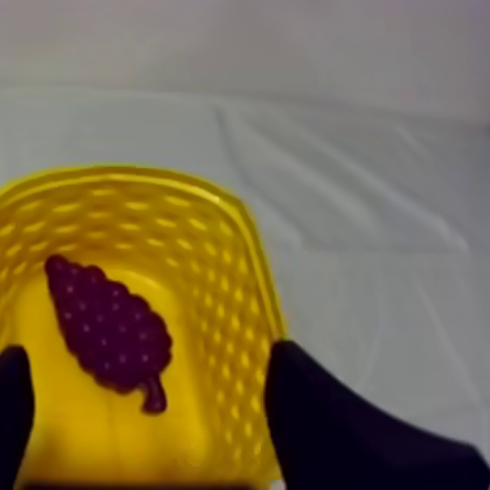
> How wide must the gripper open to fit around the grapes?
6.3 cm
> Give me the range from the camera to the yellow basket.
32.8 cm
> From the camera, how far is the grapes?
32.9 cm
